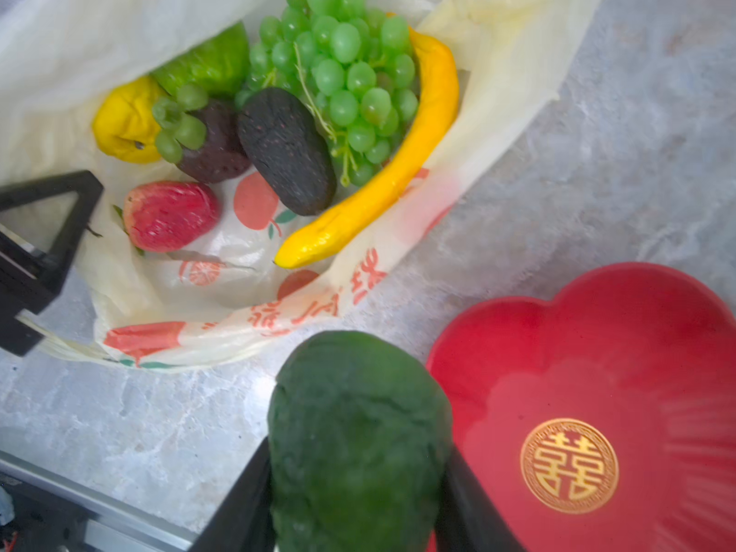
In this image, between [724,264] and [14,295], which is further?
[724,264]

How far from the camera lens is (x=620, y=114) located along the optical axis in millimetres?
217

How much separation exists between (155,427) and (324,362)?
0.916ft

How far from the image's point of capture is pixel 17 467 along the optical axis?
0.952ft

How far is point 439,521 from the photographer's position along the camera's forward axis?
7.8 cm

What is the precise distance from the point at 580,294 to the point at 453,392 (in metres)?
0.095

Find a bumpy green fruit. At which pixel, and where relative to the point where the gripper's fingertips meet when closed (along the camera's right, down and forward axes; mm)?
(356, 396), offset (0, -24, -20)

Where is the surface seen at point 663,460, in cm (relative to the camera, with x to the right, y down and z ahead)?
(19.4, 11.3, 21.0)

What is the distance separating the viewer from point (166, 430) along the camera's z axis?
266mm

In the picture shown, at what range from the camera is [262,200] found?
24.7 cm

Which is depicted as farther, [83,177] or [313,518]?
[83,177]

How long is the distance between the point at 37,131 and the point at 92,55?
6.9 centimetres

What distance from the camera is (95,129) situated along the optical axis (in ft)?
0.685

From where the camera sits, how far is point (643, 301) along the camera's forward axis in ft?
0.581

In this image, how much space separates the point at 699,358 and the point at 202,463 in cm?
35.6

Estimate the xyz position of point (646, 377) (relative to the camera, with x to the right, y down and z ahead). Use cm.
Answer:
(17.9, 6.1, 20.5)

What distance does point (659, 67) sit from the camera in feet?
0.700

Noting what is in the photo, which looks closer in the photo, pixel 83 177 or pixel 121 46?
pixel 121 46
